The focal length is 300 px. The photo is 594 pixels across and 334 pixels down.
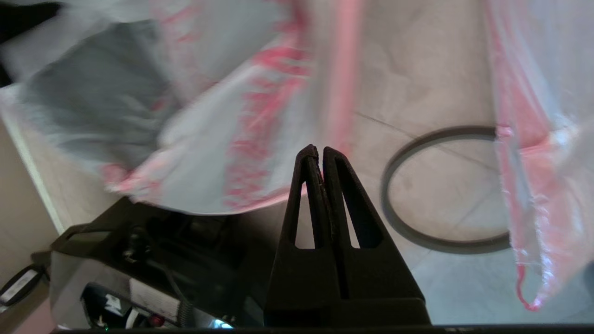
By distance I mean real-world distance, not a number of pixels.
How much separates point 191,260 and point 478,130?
484 millimetres

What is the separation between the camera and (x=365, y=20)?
380 mm

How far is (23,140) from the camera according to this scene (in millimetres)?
765

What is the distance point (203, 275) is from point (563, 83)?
19.72 inches

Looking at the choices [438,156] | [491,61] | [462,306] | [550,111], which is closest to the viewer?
[550,111]

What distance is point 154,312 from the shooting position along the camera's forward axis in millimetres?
486

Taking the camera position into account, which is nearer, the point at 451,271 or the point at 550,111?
the point at 550,111

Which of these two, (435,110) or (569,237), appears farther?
(435,110)

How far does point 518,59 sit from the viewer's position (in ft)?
0.88

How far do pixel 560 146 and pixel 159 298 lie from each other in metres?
0.53

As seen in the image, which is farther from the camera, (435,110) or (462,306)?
(462,306)

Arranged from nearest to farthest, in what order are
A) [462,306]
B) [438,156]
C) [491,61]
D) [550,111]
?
[550,111], [491,61], [438,156], [462,306]

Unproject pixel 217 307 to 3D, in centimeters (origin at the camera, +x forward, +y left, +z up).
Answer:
(44.8, 12.2, -20.8)

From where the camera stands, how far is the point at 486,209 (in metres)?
0.50

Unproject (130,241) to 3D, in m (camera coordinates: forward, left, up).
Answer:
(0.474, 0.269, -0.115)

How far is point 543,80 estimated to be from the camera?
0.836 feet

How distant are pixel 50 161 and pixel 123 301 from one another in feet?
1.64

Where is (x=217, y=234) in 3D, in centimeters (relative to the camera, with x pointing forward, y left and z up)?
(56.2, 15.3, -12.4)

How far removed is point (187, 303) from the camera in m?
0.43

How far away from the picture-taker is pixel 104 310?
2.285ft

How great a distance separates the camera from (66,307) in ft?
2.01

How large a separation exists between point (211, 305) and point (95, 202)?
1.852 ft

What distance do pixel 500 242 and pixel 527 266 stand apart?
0.598ft
